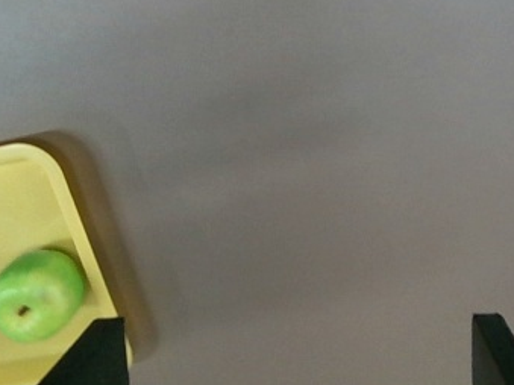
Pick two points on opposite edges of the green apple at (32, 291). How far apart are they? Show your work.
Physical size ≈ 7.5 cm
Edge pixels: (7, 266), (64, 323)
Size in the image = √((64 − 7)² + (323 − 266)²) = 81 px
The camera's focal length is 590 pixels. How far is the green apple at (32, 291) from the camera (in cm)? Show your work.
Depth = focal length × physical size / size in the image = 590 × 7.5 / 81 = 54.6 cm
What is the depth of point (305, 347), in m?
0.614
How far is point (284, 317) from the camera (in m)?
0.605
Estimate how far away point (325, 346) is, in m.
0.613
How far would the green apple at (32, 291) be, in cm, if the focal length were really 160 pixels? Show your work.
Depth = focal length × physical size / size in the image = 160 × 7.5 / 81 = 14.8 cm
